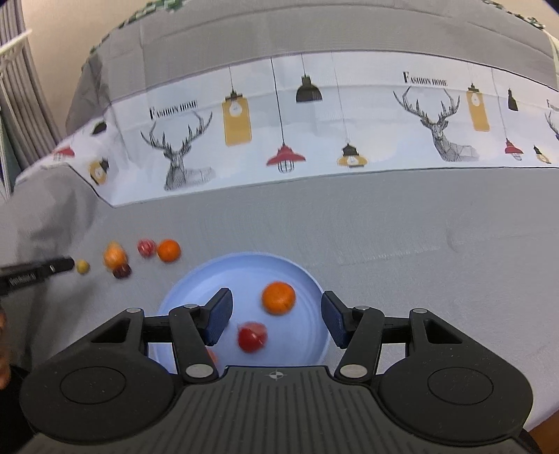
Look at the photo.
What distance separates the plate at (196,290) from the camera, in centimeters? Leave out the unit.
32.3
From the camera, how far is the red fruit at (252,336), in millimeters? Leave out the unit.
253
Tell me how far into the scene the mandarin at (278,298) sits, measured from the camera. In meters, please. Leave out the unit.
0.280
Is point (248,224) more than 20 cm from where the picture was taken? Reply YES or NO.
YES
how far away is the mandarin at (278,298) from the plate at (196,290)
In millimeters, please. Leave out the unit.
115
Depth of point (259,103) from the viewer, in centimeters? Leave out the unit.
53.4
